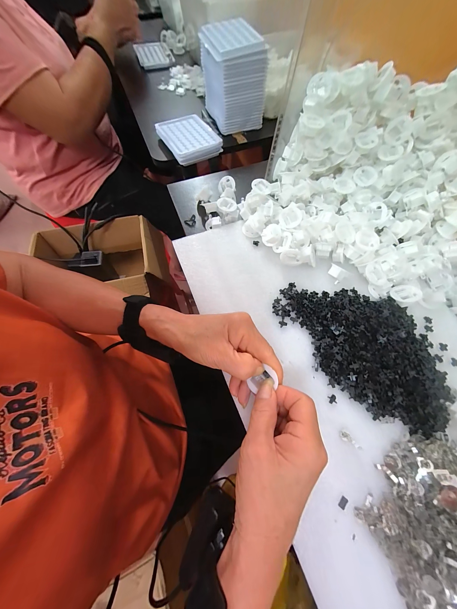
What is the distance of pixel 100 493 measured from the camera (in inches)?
7.66

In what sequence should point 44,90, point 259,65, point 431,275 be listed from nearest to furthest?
point 431,275 → point 259,65 → point 44,90

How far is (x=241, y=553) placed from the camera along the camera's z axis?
14.6 centimetres

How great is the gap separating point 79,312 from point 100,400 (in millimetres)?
106

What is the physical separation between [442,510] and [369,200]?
0.371 meters

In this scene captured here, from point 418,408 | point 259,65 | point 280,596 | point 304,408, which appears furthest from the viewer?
point 280,596

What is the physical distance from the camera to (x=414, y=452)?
0.708 ft

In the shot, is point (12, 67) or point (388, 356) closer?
point (388, 356)

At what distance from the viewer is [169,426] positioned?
321mm

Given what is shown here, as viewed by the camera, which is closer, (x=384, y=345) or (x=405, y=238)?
(x=384, y=345)

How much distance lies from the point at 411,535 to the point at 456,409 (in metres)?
0.128

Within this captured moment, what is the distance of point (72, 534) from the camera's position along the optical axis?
16.2cm

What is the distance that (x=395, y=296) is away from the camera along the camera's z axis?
11.20 inches

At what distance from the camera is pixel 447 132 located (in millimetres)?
300

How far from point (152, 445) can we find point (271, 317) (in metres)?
0.241

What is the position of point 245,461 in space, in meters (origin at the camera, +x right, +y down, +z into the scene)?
(0.014, 0.123, 0.164)

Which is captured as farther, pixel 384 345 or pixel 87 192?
pixel 87 192

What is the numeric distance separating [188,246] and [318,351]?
0.240 m

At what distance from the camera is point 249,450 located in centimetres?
16.5

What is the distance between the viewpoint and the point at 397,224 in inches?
12.15

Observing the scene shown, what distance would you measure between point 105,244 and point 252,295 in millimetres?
543

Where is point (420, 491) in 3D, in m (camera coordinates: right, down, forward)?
(0.182, 0.178, 0.200)

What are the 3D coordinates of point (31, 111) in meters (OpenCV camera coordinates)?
(-0.425, -0.415, 0.452)
